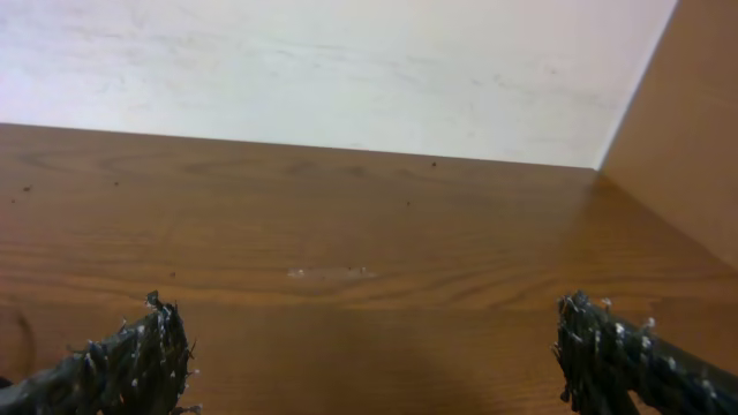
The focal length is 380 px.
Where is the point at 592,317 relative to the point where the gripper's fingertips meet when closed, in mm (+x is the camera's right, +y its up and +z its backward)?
(52, 9, 10)

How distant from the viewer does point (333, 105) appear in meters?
0.577

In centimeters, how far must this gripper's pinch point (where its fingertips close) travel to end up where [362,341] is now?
21.4

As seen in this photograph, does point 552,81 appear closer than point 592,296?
No

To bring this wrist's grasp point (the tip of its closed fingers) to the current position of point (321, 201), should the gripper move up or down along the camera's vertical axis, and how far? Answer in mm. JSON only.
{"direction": "up", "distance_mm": 41}

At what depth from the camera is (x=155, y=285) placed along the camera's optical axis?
0.319m

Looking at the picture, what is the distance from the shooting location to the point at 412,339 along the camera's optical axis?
11.94 inches

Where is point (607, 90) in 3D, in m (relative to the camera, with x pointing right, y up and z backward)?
(0.399, 0.191, -0.613)

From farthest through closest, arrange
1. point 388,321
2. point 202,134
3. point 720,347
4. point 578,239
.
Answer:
point 202,134 > point 578,239 > point 720,347 > point 388,321

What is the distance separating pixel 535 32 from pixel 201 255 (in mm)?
550

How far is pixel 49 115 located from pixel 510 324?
0.665 metres

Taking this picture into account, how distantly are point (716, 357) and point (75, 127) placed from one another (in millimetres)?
812

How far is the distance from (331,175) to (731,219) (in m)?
0.513

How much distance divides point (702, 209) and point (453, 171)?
333mm

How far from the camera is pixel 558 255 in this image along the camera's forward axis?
0.432m

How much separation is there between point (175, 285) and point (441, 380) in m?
0.233

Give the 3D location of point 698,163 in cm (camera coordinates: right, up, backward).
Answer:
(45.5, 5.8, -50.6)

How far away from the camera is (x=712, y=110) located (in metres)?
0.492

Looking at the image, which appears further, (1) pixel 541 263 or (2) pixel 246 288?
(1) pixel 541 263

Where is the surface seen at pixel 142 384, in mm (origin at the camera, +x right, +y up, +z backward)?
(-45, -36, -75)

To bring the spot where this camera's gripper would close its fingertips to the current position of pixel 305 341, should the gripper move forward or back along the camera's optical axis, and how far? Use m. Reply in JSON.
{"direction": "forward", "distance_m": 0.195}

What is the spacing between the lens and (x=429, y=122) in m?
0.606

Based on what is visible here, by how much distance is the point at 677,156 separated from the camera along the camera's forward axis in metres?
0.535

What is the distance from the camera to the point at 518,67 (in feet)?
1.899

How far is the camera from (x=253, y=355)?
273mm

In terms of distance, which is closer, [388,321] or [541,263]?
[388,321]

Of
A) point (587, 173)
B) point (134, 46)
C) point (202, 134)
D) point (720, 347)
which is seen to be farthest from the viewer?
point (587, 173)
